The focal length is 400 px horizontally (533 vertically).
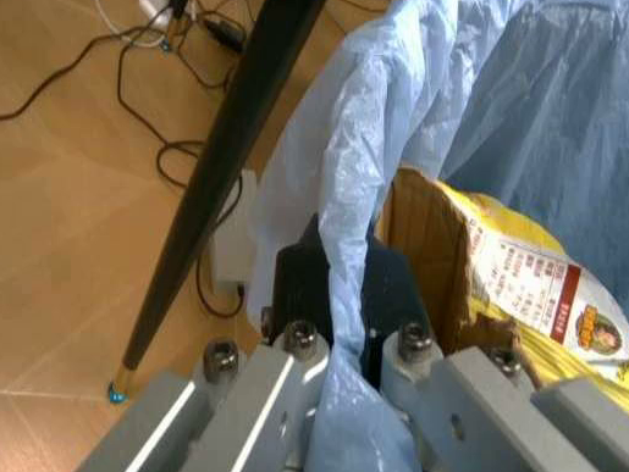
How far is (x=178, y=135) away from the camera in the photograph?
1032 mm

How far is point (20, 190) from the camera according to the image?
0.77 meters

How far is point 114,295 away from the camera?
78.2 cm

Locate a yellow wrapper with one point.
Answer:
(538,301)

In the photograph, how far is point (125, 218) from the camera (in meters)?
0.86

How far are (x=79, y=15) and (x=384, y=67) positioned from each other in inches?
46.76

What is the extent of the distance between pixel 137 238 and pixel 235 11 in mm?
788

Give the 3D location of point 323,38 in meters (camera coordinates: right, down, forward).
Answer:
(0.033, -0.603, 1.605)

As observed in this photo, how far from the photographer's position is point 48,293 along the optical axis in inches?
28.43

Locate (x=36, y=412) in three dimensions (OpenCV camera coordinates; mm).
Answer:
(-468, 223, 640)

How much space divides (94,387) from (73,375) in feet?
0.13

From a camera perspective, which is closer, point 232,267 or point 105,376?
point 105,376

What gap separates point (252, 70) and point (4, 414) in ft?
2.00

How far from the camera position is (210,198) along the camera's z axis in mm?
457

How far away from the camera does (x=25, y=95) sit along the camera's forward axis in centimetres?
85.9

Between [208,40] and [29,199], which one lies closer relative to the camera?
[29,199]

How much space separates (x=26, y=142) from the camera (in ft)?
2.68

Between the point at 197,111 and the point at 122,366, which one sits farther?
the point at 197,111
